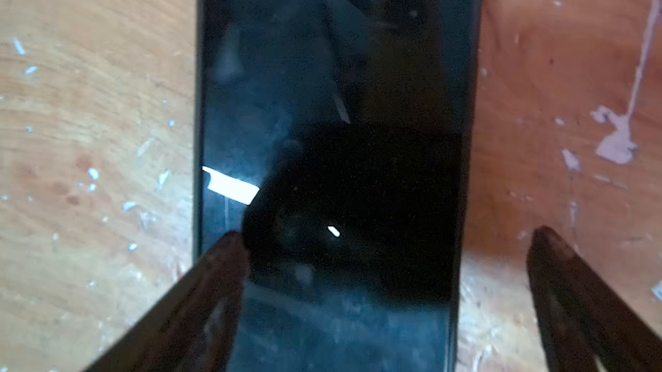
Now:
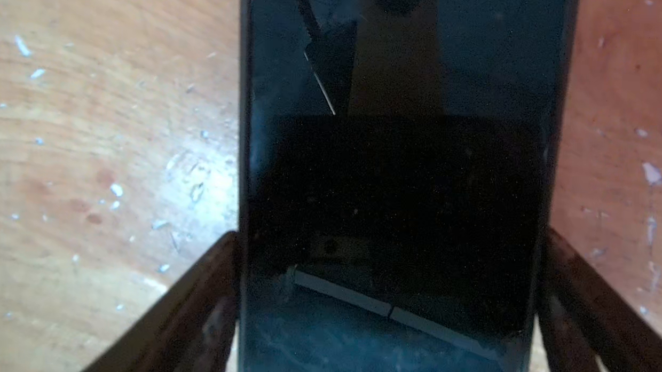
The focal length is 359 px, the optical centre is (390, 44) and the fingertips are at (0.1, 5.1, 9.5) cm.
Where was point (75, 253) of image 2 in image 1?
[55, 232]
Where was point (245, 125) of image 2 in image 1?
[203, 112]
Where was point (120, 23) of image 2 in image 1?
[101, 26]
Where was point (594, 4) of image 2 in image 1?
[509, 6]
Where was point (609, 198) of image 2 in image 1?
[533, 183]
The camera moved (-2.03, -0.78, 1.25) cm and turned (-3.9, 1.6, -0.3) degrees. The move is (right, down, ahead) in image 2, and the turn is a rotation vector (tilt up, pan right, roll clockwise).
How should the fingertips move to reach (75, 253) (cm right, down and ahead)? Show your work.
Same point in image 1: (55, 232)
Lens distortion: small
Corrected for the turn = (55, 232) rotated by (3.9, -1.6, 0.3) degrees = (46, 205)
Disparity in y = 205 - 253 = -48 px
Pixels from centre = 205 - 44 = 161 px
Depth = (focal length × move down - pixels from centre × move ahead) / disparity = (359 × (-0.78) - 161 × 1.25) / (-48) = (-280.02 - 201.25) / (-48) = -481.27 / (-48) = 10.0 cm
Right of the camera ≈ -8.8 cm
Down from the camera ≈ 5.4 cm
From the fingertips = (right, down, depth) - fingertips = (-8.8, 5.4, 10.0) - (0.1, 5.1, 9.5) = (-8.9, 0.3, 0.5) cm
Would the fingertips close on that exact spot? no
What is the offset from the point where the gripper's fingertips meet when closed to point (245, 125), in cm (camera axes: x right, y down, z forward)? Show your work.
Same point in image 1: (203, 112)
Lens distortion: small
Corrected for the turn = (203, 112) rotated by (3.9, -1.6, 0.3) degrees = (192, 87)
Disparity in x = 192 - 245 = -53 px
Pixels from centre = 192 - 390 = -198 px
Depth = (focal length × move right - pixels from centre × move ahead) / disparity = (359 × (-2.03) - (-198) × 1.25) / (-53) = (-728.77 - (-247.5)) / (-53) = -481.27 / (-53) = 9.1 cm
Right of the camera ≈ -3.7 cm
Down from the camera ≈ 1.9 cm
From the fingertips = (right, down, depth) - fingertips = (-3.7, 1.9, 9.1) - (0.1, 5.1, 9.5) = (-3.8, -3.2, -0.4) cm
Would the fingertips close on that exact spot? no
